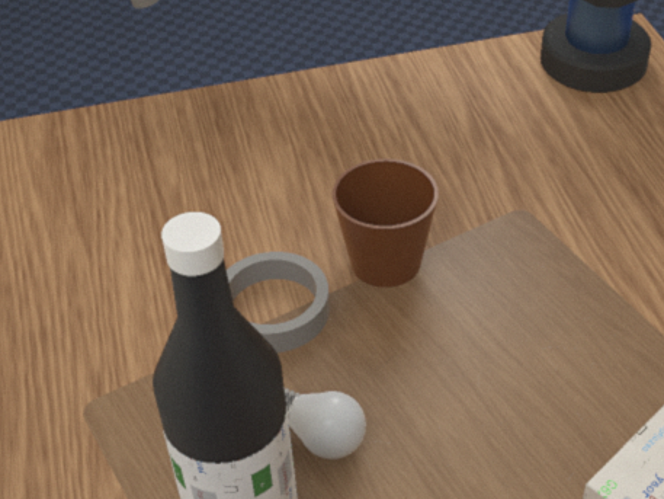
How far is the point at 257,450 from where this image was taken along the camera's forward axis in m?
0.645

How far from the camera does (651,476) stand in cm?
71.7

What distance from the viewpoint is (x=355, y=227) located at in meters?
0.895

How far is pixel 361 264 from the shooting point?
3.064 feet

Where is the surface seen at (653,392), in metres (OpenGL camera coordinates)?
(0.255, -0.113, -0.853)

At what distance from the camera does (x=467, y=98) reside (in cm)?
114.4

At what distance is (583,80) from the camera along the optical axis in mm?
1131

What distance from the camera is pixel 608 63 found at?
112.0 cm

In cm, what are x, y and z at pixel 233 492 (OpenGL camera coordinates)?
(-6.0, -14.8, -66.3)

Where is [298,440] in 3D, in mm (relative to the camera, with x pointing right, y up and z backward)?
(-26, -146, -836)

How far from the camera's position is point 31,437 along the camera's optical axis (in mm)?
850

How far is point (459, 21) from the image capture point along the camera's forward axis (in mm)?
2630
